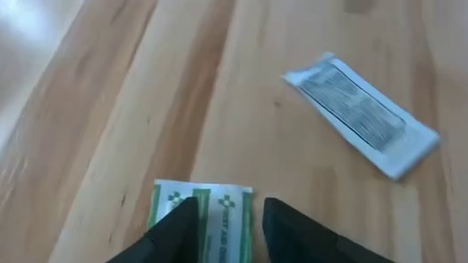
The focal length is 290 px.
[request] The barcode would end up on which side, right or left, if the picture were turned through 360°?
[reply] right
[request] To bring the barcode and the gripper together by moving only the gripper, which way should it go in the camera view: right or left?
[reply] right
[request] Tapping the white packet at (380, 129) on its right edge sends it which way, toward the centre or away from the centre of the image?
[reply] toward the centre
